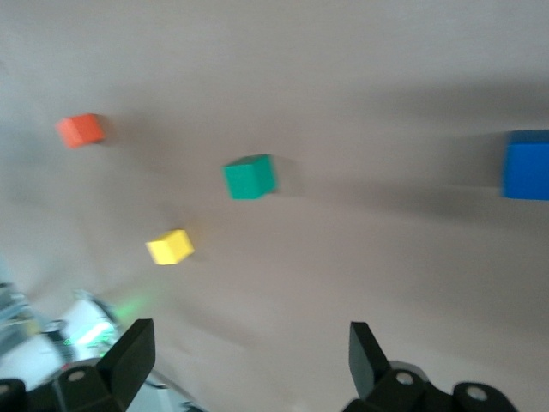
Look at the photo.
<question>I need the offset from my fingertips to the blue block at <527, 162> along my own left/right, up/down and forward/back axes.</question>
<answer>8.7 inches to the right, 3.3 inches up, 4.7 inches forward</answer>
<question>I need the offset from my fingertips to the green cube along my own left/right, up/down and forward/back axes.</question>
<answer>0.8 inches to the left, 2.6 inches up, 11.0 inches forward</answer>
